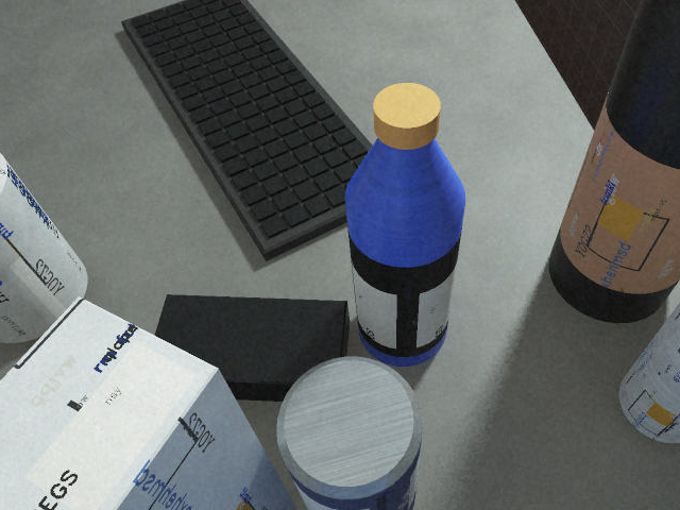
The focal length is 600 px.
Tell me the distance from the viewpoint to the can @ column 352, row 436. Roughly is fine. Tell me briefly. About 266 mm.
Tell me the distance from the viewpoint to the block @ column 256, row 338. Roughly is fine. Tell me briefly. About 401 mm.
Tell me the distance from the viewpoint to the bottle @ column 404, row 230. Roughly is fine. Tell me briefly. About 296 mm.
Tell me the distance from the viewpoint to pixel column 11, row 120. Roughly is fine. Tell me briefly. About 594 mm.
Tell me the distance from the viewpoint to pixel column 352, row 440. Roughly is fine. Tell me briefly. About 265 mm.
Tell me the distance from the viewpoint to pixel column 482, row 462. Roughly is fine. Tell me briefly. About 373 mm.
